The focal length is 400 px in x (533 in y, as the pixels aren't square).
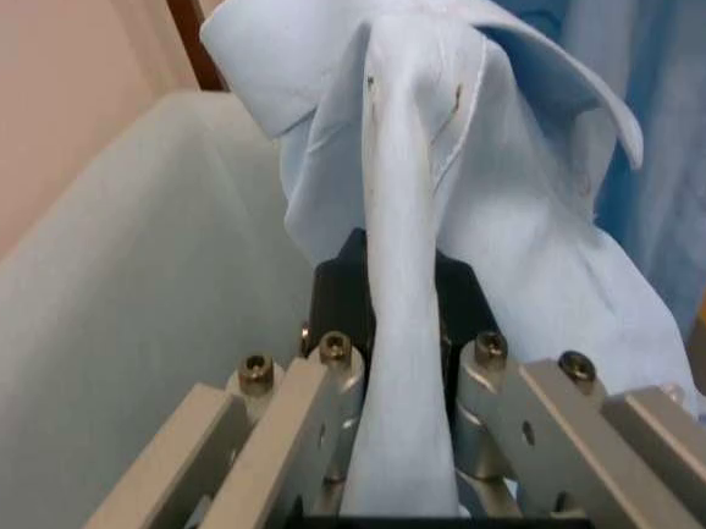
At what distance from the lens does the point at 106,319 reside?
0.395 metres

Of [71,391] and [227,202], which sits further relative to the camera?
[227,202]

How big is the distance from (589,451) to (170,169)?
523mm

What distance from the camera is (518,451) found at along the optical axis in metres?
0.081

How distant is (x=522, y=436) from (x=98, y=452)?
41.3cm

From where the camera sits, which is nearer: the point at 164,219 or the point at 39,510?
the point at 39,510

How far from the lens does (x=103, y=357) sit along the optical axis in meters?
0.386

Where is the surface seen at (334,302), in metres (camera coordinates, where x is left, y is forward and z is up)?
(0.005, 0.107, -0.008)

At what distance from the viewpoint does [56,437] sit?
1.110ft

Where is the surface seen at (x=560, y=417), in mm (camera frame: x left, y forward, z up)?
(-36, 70, -20)

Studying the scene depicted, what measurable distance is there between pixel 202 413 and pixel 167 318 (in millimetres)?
434

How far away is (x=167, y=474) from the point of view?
0.065m

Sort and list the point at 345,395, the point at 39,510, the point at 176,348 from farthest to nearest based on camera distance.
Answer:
the point at 176,348
the point at 39,510
the point at 345,395

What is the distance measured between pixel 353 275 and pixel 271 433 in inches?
2.04

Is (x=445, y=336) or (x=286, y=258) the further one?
(x=286, y=258)

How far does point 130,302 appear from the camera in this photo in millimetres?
420

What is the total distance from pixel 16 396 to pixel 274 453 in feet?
1.202

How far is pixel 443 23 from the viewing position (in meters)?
0.126

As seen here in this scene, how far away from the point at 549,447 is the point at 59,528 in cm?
41.0

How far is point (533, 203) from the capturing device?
0.481 feet

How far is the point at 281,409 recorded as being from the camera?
7.3 centimetres

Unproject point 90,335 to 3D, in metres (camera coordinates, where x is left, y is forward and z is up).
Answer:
(0.253, 0.378, -0.051)

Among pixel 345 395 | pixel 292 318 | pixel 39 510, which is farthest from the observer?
pixel 292 318
